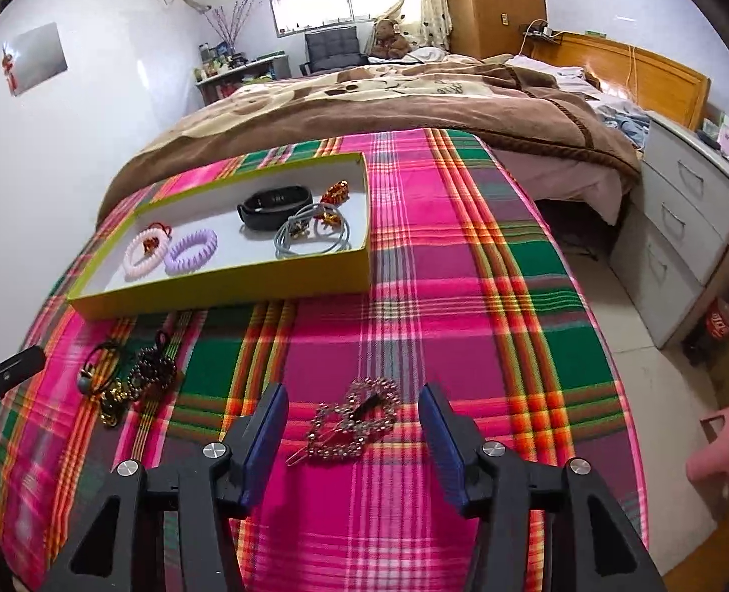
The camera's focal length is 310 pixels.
Which of these is closer to the viewer: the surface at (527, 182) or the surface at (262, 457)?
=> surface at (262, 457)
Estimate the distance that separates the surface at (155, 91) and the surface at (416, 169). (in cm) Leave out the unit.
=> 232.7
which of the surface at (416, 169) and the surface at (270, 73) does the camera see from farther away
=> surface at (270, 73)
distance camera the surface at (518, 114)
(in cm) Leave out the unit.
=> 62.1
Going by depth from the camera, is the surface at (155, 91) the nearer one relative to the surface at (541, 159)? True or false?
=> false
How much is the distance from the surface at (527, 182) to the surface at (518, 114)? (in cm) Leave out the unit.
=> 18.9
